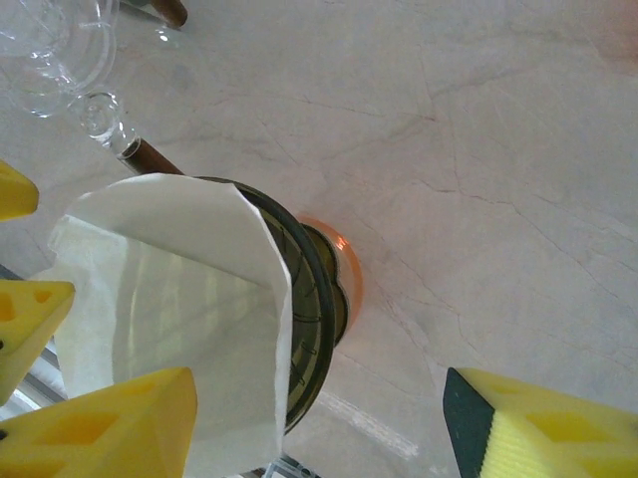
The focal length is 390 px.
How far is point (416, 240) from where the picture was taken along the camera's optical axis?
288 millimetres

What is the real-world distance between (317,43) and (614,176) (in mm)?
234

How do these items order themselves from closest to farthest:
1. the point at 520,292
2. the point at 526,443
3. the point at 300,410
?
the point at 526,443
the point at 300,410
the point at 520,292

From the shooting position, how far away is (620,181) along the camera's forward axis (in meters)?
0.260

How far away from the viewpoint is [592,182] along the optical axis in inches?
10.37

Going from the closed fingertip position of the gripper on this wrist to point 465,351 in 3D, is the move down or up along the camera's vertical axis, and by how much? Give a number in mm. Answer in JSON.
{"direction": "down", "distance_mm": 44}

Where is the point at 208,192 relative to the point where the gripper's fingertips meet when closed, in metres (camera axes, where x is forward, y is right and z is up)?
(0.038, -0.037, 0.051)

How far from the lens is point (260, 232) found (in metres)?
0.128

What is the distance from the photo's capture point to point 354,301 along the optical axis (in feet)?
0.919

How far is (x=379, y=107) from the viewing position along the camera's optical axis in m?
0.296

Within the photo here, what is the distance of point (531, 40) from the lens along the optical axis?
0.900ft

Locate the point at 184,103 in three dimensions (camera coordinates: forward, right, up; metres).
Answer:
(0.332, -0.110, 0.117)

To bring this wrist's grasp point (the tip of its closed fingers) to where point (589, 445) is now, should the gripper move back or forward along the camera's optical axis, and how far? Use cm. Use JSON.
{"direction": "back", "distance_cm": 3.4}

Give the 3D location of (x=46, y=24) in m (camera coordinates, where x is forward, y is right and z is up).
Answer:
(0.365, -0.252, 0.203)

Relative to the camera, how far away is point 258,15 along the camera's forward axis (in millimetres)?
320

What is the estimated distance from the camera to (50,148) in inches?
14.18

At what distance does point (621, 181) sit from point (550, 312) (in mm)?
99

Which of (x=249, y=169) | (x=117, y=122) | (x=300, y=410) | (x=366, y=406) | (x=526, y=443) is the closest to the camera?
(x=526, y=443)

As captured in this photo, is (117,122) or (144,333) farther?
(117,122)

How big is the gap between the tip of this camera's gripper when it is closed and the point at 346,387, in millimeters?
218

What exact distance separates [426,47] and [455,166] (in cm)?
9.3

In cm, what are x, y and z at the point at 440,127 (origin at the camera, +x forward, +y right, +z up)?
(28.6, 9.2, 8.3)

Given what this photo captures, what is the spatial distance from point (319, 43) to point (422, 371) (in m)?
0.263

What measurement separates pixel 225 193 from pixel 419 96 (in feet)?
0.706

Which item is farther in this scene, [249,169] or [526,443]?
[249,169]

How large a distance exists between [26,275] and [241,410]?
0.334 meters

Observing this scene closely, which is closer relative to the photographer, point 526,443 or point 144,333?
point 526,443
